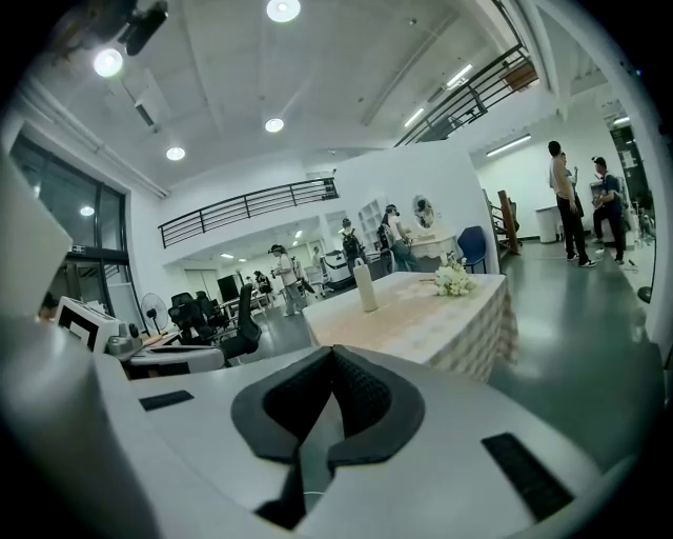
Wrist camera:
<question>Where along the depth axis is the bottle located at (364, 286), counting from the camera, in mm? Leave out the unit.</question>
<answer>594</answer>
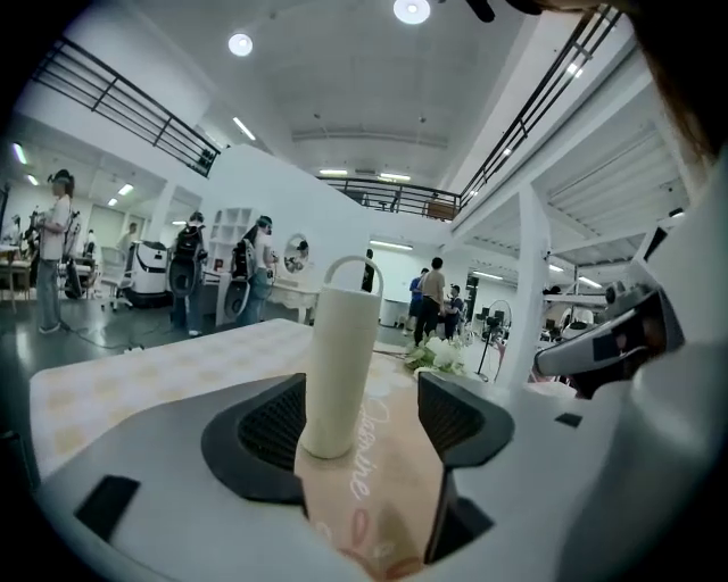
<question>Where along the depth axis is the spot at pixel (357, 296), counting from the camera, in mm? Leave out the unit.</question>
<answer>141</answer>
